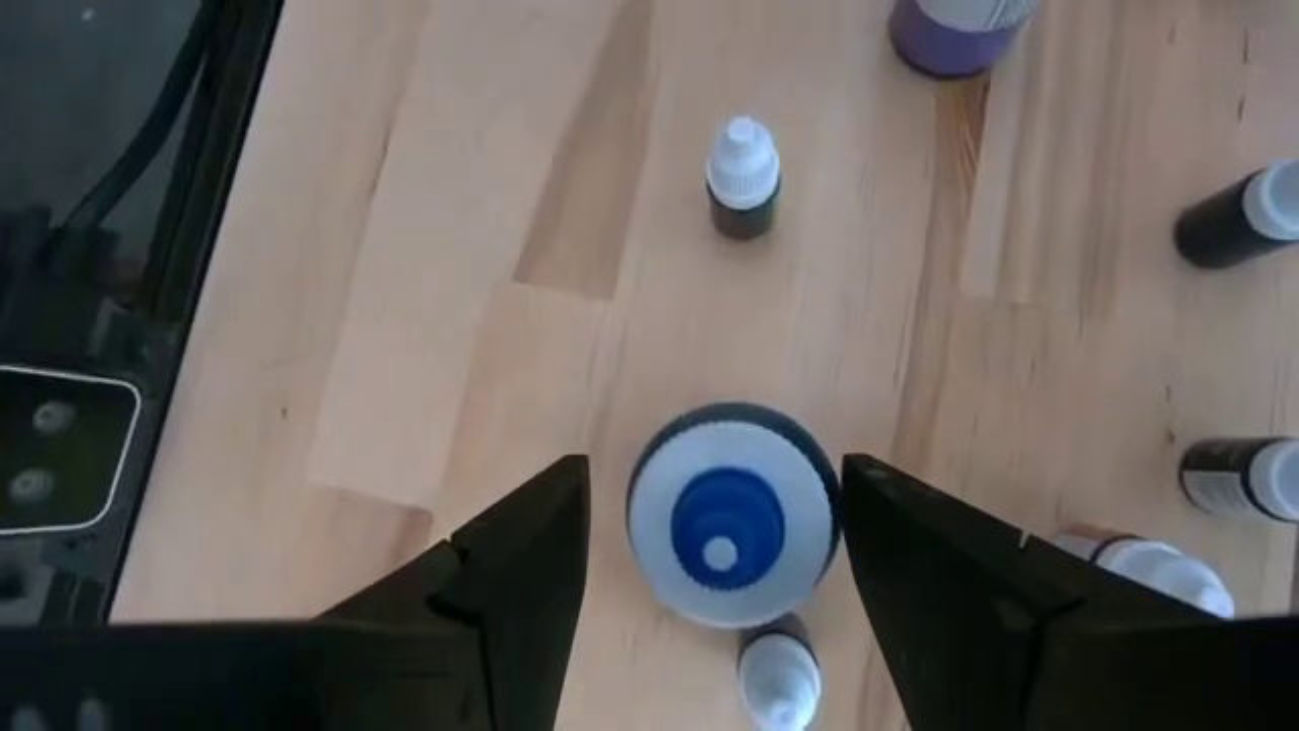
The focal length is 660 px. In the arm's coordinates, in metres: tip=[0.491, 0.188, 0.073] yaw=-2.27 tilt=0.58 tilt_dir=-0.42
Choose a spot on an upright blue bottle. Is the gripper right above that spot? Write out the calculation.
Upright blue bottle: at (729, 516)
Spot straight below the gripper: (724, 482)
Gap right in the picture: about 0.002 m
Gap up in the picture: about -0.006 m
Picture right, in the arm's axes = (cos(yaw), sin(yaw)) = (cos(-2.27), sin(-2.27)) = (-0.644, -0.765)
Picture up, in the arm's axes = (-sin(yaw), cos(yaw)) = (0.765, -0.644)
Move = gap right * picture right + gap up * picture up = 0.002 * (-0.644, -0.765) + (-0.006) * (0.765, -0.644) = (-0.006, 0.002) m
New position = tip + move = (0.491, 0.188) + (-0.006, 0.002) = (0.485, 0.190) m
Length of the move = sqrt((-0.006)^2 + 0.002^2) = 0.006 m
Lined up (within 0.02 m)? 0.006 < 0.02, so yes
